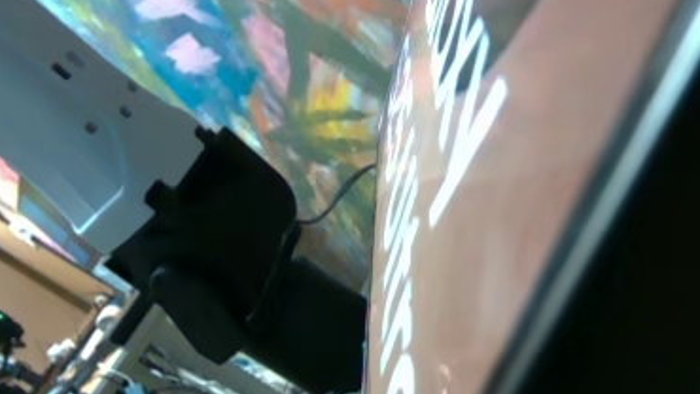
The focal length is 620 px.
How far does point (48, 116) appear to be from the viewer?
0.272 meters

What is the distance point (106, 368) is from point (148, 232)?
3.918ft

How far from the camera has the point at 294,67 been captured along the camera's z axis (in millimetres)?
1136

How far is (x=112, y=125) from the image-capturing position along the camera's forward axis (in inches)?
11.19

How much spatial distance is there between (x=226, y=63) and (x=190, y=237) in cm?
98.9

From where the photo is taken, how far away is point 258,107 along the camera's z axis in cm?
130.5

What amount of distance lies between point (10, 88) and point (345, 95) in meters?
0.890

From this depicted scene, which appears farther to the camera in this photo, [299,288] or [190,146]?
[299,288]

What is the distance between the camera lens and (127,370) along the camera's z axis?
1.382 metres

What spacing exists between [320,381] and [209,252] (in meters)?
0.093

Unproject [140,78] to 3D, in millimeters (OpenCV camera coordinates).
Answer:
(-466, -266, 1427)

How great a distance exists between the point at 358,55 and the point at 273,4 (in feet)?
0.535

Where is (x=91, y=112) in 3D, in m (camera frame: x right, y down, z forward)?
(-0.113, -0.037, 0.280)

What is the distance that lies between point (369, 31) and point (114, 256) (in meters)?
0.756

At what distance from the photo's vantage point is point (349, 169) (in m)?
1.331

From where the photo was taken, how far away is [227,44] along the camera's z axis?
117.9cm

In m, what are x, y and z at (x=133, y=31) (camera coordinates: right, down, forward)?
(-0.437, -0.336, 1.291)

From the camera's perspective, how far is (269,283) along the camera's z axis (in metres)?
0.317

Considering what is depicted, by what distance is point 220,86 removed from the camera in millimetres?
1304
